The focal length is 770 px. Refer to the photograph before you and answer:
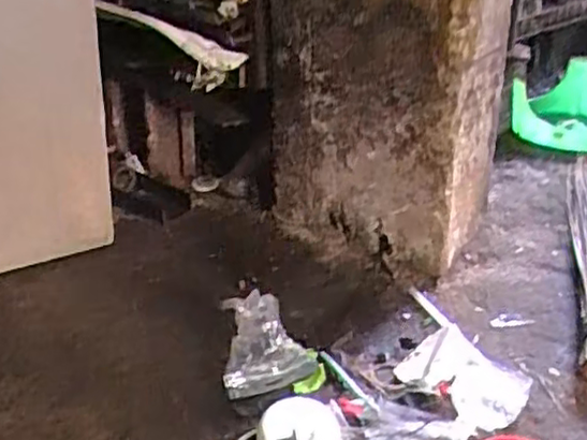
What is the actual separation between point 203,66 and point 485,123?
0.467m

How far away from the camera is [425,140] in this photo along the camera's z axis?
1.108 meters

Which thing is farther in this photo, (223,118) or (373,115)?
(223,118)

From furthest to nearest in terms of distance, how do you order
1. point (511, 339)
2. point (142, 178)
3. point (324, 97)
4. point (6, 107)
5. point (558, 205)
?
point (142, 178) → point (558, 205) → point (324, 97) → point (511, 339) → point (6, 107)

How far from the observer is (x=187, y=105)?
1.395 meters

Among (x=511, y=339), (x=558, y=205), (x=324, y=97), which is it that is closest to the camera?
(x=511, y=339)

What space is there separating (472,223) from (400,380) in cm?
34.8

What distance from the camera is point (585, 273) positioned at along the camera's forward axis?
3.806ft

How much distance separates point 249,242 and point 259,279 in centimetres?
8.7

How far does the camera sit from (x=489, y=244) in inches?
50.23

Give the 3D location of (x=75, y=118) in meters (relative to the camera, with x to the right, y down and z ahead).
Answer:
(-0.300, -0.140, 1.065)

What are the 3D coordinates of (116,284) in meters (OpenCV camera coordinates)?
(-0.291, 0.107, 1.271)

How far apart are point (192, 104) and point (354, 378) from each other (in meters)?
0.617

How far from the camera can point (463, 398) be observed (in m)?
0.974

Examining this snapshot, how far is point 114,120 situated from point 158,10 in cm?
26.8

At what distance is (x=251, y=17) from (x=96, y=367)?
0.617 m

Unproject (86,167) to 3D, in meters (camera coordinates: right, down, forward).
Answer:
(-0.311, -0.078, 1.164)

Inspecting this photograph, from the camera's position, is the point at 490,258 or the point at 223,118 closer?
the point at 490,258

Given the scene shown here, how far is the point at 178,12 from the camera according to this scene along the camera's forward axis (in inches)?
49.81

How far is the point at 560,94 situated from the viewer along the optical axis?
1.587m

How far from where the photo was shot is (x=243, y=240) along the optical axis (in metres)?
1.294

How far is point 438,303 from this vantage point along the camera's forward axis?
1164 mm
